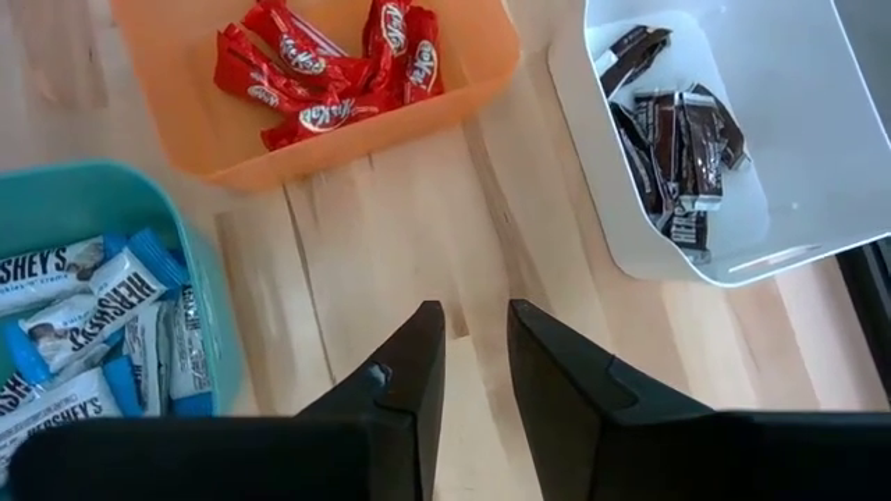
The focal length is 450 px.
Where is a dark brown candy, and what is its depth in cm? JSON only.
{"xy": [627, 60], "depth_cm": 29.8}
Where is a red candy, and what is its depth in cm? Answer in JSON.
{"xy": [384, 42], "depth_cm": 26.7}
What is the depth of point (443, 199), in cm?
28.8
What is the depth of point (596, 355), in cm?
7.7
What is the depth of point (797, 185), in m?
0.289
